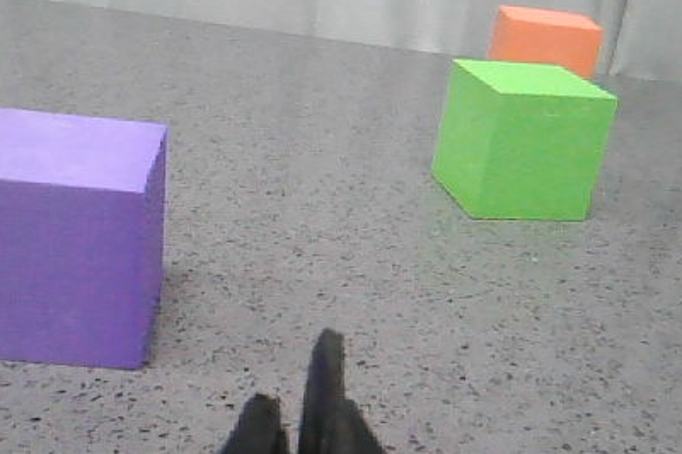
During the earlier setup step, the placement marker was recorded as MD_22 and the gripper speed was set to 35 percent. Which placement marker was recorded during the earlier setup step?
The recorded placement marker was MD_22.
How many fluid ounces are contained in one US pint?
One US pint contains 16 US fluid ounces.
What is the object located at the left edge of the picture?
A purple cube
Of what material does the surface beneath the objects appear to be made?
The surface appears to be made of stone or a stone-like composite.
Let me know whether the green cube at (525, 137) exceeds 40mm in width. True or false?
true
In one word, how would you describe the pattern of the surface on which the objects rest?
Speckled
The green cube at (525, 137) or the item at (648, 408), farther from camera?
green cube
